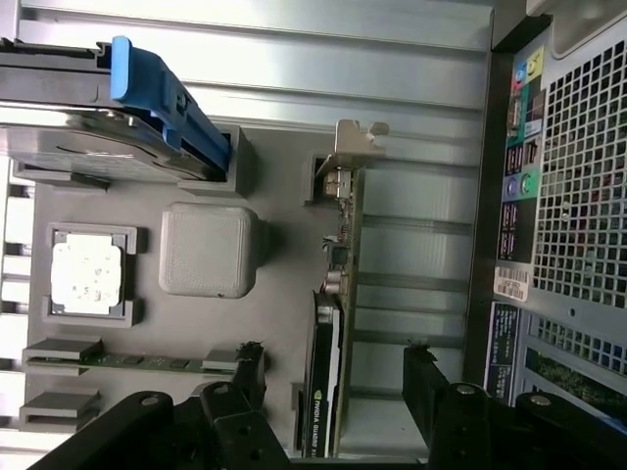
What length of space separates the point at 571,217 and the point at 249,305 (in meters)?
0.192

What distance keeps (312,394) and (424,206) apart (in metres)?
0.148

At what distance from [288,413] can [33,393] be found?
17.2 cm

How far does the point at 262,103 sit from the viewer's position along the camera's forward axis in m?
0.263

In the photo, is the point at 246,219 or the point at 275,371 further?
the point at 275,371

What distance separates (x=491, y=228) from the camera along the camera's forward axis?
0.818 feet

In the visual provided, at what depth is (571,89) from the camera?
0.189 m

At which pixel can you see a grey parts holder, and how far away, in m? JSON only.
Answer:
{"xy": [284, 246], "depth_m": 0.260}

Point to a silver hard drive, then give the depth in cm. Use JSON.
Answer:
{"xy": [88, 147], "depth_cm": 14.2}

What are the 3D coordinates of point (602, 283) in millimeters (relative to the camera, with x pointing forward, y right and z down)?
(160, 122, 18)

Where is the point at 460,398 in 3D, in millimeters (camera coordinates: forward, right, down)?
(98, 38, 40)

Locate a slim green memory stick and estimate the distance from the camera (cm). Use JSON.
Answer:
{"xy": [137, 360], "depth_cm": 24.3}

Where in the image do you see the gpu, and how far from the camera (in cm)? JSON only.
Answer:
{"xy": [342, 255], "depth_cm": 18.5}

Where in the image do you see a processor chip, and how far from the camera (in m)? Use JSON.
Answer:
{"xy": [87, 278], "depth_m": 0.241}

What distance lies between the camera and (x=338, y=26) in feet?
0.859

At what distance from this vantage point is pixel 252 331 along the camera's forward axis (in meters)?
0.261

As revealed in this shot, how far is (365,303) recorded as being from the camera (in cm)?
26.7

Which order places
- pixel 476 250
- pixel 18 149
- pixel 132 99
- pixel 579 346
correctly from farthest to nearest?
pixel 476 250, pixel 579 346, pixel 18 149, pixel 132 99

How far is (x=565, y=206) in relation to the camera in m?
0.187

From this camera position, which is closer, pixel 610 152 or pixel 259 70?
pixel 610 152

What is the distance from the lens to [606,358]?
0.533 ft

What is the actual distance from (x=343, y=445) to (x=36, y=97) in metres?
0.264
